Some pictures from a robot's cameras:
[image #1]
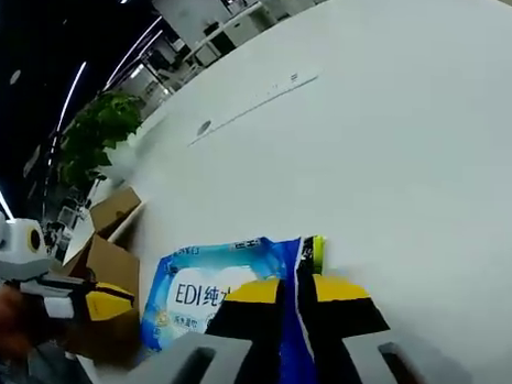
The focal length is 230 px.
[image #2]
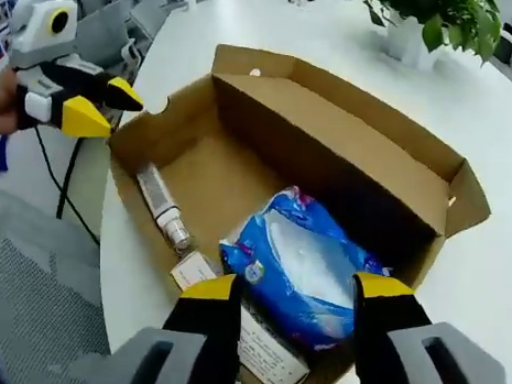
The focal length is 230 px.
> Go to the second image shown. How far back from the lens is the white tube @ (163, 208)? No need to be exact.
approx. 23 cm
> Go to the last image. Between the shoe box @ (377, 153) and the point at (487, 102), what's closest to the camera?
the shoe box @ (377, 153)
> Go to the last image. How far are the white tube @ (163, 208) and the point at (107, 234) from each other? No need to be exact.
approx. 11 cm
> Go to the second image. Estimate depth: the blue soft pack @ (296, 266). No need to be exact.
approx. 16 cm
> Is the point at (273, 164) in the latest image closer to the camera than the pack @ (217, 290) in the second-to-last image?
nope
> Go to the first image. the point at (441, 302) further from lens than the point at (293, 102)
nope
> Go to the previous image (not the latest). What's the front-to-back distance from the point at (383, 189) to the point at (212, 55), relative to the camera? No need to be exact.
approx. 370 cm
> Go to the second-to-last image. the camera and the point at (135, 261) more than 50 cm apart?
nope
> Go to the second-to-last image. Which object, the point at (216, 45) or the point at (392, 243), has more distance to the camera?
the point at (216, 45)
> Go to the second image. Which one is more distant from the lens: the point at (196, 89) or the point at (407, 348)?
the point at (196, 89)
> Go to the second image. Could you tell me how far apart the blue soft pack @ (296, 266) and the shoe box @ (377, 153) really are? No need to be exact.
approx. 13 cm
